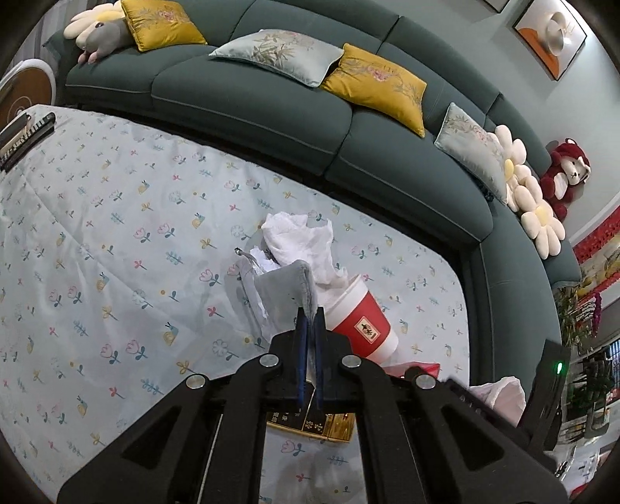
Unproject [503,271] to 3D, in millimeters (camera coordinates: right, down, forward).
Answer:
(696, 70, 651)

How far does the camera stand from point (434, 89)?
2.857ft

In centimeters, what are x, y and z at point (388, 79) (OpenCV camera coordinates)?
(30.4, -67.2, 71.6)

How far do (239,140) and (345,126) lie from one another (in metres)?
0.34

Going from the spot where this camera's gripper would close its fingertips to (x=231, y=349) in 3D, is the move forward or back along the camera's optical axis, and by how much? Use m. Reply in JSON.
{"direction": "forward", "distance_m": 0.073}

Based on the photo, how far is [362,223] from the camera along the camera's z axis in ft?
1.17

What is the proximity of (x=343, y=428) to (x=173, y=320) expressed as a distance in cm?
19.4

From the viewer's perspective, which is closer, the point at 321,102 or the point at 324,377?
the point at 324,377

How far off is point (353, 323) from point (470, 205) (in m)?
0.80

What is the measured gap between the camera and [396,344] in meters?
0.23

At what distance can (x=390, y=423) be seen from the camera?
0.05 meters

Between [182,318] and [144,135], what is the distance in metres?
0.31

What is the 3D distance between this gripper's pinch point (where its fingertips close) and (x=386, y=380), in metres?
0.07

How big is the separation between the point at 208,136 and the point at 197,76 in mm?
222

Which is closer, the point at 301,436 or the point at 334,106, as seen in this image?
the point at 301,436

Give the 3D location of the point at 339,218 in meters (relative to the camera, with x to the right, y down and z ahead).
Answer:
(0.041, -0.049, 0.344)

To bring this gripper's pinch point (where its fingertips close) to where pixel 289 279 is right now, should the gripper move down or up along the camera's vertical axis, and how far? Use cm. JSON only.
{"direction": "up", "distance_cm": 1.9}

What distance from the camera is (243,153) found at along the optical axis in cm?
73.0

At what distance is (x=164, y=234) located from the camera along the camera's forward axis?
23.2 centimetres

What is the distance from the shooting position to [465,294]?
83.7 centimetres

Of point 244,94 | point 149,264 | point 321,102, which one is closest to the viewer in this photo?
point 149,264

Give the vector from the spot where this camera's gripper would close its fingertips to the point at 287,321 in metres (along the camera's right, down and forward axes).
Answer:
(-0.014, 0.008, 0.011)

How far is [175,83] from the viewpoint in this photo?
538 millimetres

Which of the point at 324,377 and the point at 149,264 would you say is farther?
the point at 149,264

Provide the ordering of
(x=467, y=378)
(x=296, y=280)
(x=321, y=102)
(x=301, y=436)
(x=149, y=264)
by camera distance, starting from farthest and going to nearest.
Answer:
1. (x=321, y=102)
2. (x=467, y=378)
3. (x=149, y=264)
4. (x=301, y=436)
5. (x=296, y=280)

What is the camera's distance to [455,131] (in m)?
0.81

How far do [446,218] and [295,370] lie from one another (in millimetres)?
858
